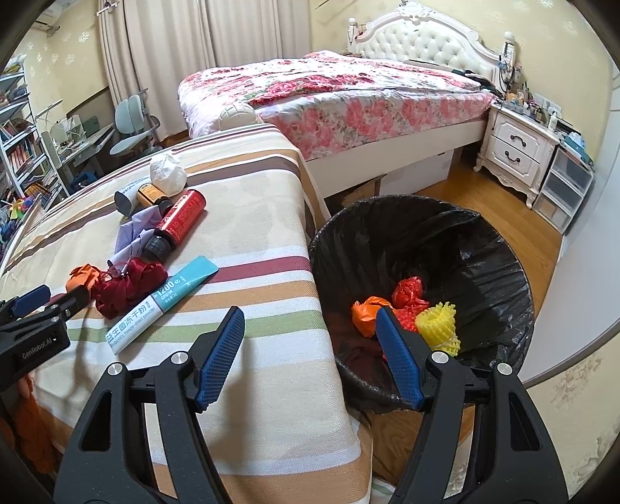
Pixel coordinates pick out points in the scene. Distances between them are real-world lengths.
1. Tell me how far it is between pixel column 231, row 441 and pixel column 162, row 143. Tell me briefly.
Looks like 3.029 meters.
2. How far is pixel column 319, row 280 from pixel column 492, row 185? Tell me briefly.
I get 1.709 meters.
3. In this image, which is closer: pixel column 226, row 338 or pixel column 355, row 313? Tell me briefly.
Pixel column 226, row 338 is nearer.
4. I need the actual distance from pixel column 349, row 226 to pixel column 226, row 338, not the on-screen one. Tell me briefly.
Straight line: 0.241 meters.
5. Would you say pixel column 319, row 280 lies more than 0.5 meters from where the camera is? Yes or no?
No.
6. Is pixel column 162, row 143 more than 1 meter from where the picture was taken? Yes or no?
Yes.
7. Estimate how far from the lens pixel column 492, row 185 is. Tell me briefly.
Roughly 1.286 meters from the viewpoint.
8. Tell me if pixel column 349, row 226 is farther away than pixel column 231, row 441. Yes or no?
Yes.
